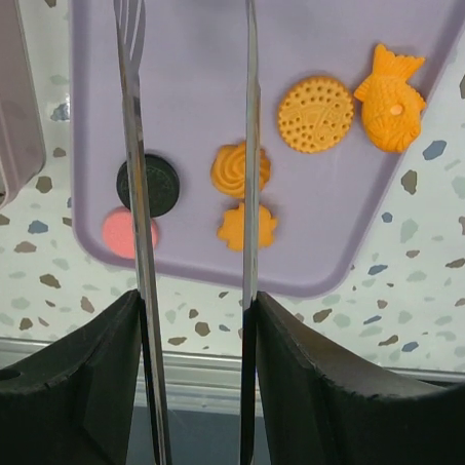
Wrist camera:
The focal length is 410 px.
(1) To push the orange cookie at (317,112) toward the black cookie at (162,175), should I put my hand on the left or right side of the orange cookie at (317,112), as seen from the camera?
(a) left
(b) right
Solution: (b)
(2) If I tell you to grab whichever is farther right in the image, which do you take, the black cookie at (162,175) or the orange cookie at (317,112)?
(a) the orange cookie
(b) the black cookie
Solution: (a)
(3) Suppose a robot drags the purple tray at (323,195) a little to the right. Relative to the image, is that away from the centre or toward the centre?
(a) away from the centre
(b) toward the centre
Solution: (a)
